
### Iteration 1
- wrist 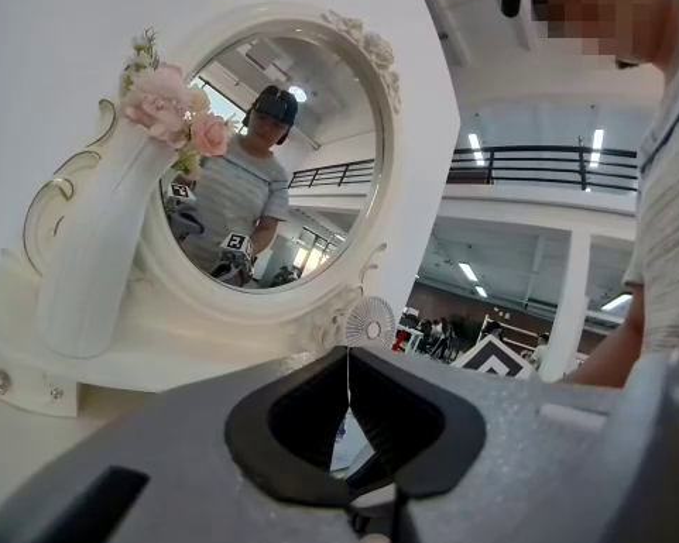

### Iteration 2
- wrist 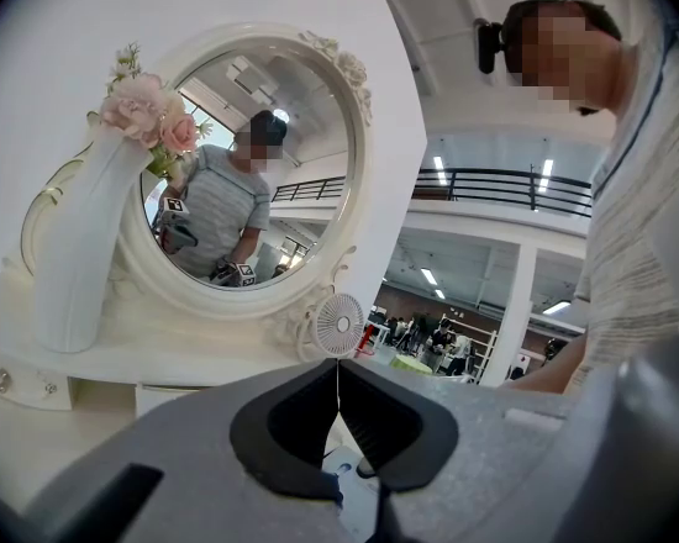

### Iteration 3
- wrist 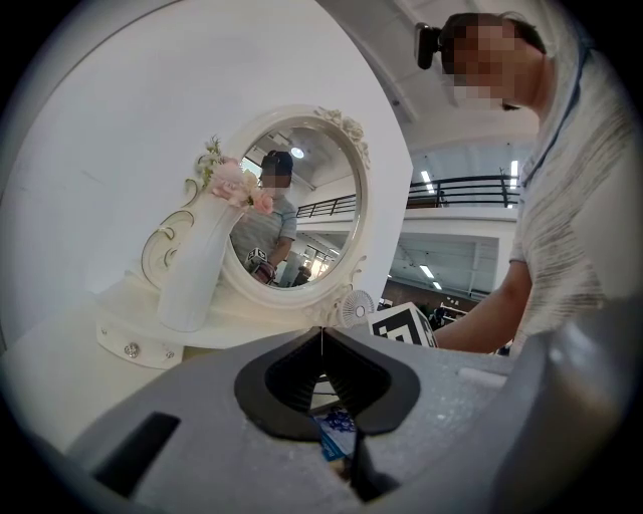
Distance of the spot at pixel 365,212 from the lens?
0.582 metres

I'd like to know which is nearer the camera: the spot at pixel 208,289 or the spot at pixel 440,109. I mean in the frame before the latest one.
the spot at pixel 208,289

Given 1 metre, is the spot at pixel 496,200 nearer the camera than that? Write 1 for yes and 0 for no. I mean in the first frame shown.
0

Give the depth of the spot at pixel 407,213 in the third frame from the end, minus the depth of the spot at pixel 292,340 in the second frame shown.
0.180 metres

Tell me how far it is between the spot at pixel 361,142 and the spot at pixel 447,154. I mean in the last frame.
4.415 metres

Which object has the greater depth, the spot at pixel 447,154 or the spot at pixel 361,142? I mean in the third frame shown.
the spot at pixel 447,154

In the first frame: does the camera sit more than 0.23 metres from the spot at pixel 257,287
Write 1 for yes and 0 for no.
1

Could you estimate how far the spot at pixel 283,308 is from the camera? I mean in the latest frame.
0.413 metres

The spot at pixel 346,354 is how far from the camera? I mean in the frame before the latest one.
0.433 metres

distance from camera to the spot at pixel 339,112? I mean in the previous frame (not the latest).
0.430 metres

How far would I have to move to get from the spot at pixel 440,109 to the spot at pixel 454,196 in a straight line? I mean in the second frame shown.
2.177 metres

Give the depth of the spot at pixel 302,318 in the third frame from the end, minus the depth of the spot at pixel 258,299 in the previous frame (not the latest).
0.092 metres

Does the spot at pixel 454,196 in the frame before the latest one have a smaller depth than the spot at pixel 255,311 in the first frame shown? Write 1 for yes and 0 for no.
0

